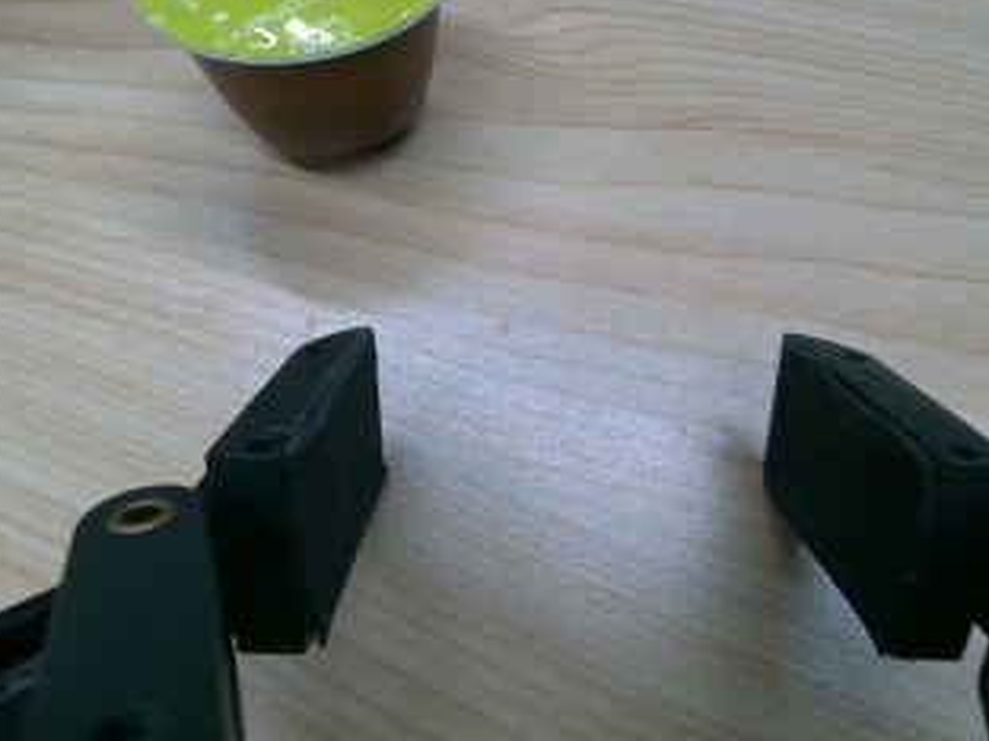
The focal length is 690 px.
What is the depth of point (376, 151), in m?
0.14
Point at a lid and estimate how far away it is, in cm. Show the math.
Position in the image: (255, 20)
Edges: (147, 20), (418, 20)
Size in the image = 418 - 147 = 271 px
Real size: about 4.2 cm
Depth = focal length * real size / size in the image = 690 * 4.2 / 271 = 10.7 cm
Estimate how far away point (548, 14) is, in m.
0.16
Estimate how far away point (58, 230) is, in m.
0.13
